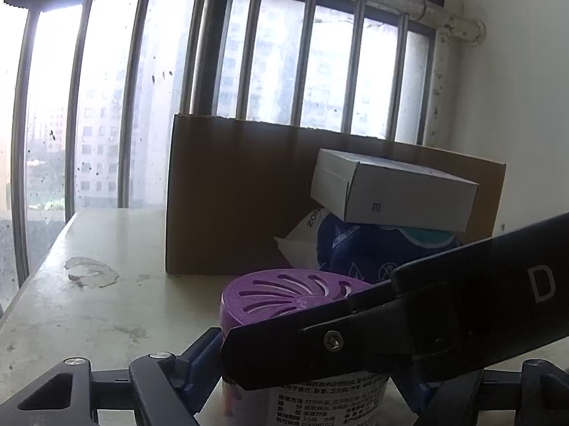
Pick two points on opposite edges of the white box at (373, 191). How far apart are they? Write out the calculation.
True size: about 10.6 cm
Edge pixels: (312, 181), (472, 208)
Apparent size = sqrt((472 - 312)^2 + (208 - 181)^2) = 162 px
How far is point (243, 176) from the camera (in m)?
0.25
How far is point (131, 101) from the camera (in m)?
0.66
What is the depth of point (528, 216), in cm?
75.0
